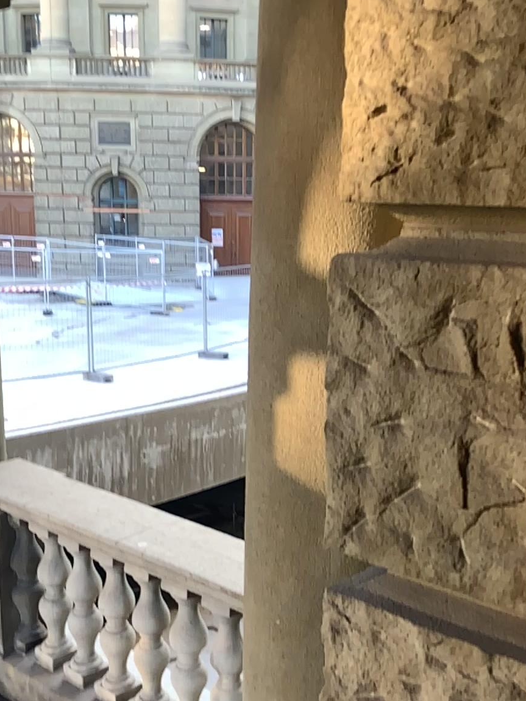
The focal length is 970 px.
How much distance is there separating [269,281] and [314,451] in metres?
0.36

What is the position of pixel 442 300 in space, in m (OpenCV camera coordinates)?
(0.23, -0.07, 1.25)

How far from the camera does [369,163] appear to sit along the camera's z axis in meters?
1.31

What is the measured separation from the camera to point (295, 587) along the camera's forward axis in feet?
6.69

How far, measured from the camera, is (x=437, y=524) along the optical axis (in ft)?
4.26

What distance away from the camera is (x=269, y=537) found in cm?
207

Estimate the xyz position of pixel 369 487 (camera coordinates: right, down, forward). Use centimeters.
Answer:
(15, 19, 136)

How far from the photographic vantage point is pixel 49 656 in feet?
14.0

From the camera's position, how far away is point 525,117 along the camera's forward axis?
1146 millimetres

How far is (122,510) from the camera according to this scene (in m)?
3.95

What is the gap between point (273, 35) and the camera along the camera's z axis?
1.92m

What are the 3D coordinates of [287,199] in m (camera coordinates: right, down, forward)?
(0.05, -0.30, 1.95)

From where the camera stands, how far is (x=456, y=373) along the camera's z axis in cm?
125

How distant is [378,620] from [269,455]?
67 centimetres

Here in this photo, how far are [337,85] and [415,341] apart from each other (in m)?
0.72
